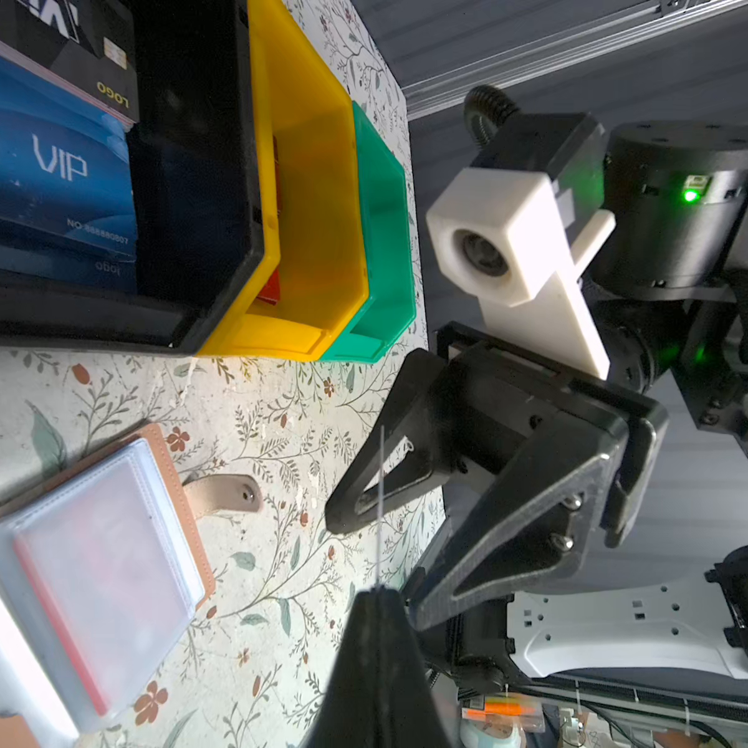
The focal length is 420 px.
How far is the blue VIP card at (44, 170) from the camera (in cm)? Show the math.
Real size: about 6.6 cm
Opposite edges: (34, 250), (56, 86)
Size in the image = sqrt((56 - 34)^2 + (250 - 86)^2) = 165 px
Depth = focal length * real size / size in the image = 420 * 6.6 / 165 = 16.8 cm
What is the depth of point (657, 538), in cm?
67.8
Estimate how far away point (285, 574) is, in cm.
32.0
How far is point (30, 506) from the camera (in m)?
0.16
